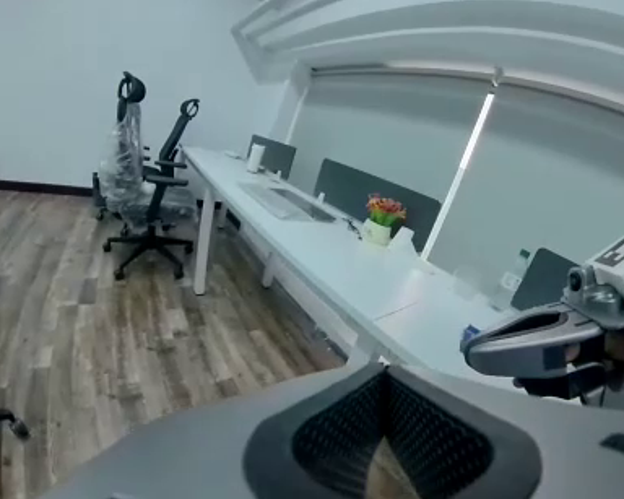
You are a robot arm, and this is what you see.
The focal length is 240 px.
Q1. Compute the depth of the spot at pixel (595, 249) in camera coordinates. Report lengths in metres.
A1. Approximately 0.57 m.

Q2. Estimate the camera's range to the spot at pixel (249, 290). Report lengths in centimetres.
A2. Approximately 178 cm.

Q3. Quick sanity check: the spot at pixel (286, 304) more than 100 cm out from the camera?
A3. Yes.

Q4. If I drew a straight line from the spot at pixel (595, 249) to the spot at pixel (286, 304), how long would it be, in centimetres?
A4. Approximately 179 cm.

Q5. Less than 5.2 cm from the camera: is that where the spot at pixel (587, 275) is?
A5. No.

